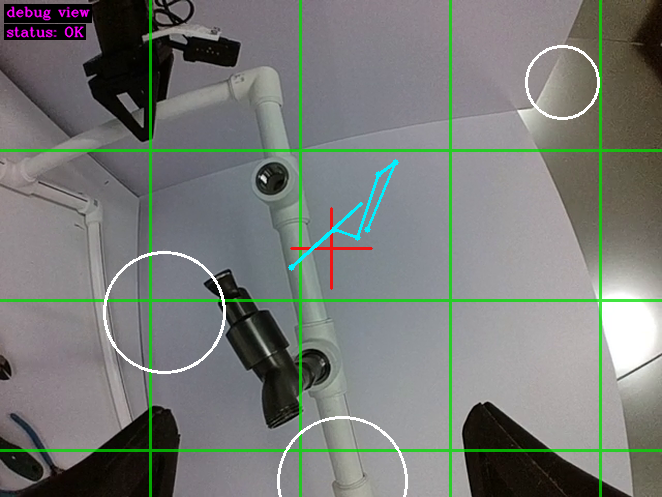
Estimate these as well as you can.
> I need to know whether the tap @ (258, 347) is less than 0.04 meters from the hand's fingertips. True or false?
false
